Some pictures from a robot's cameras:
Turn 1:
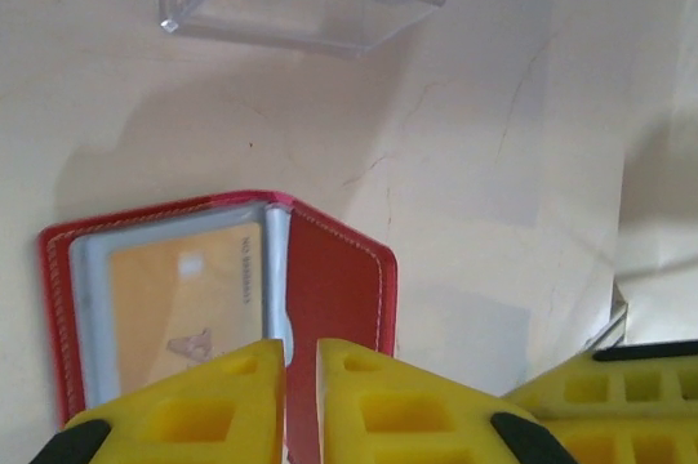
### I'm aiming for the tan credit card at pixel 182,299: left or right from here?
left

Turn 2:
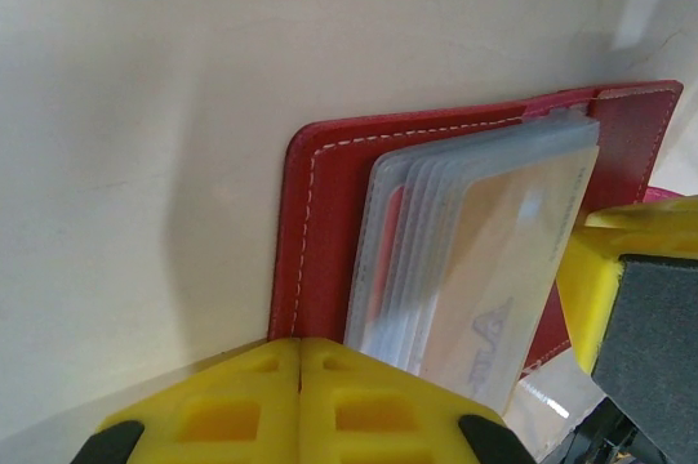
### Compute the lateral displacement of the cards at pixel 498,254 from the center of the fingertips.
right: 41 mm

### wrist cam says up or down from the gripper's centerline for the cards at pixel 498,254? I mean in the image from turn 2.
up

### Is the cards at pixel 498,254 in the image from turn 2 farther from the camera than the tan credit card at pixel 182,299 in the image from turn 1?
no

